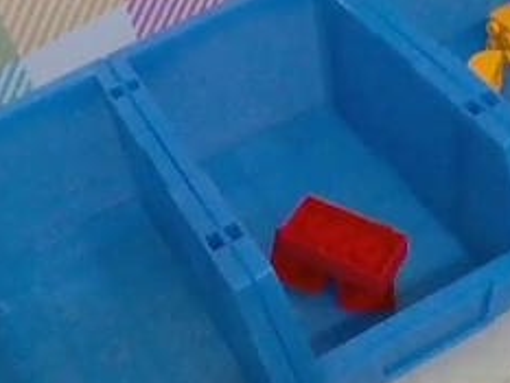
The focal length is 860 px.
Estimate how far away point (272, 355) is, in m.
0.414
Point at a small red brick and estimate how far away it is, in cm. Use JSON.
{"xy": [340, 250], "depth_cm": 47.7}
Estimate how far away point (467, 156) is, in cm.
46.9
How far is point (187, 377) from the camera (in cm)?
50.1
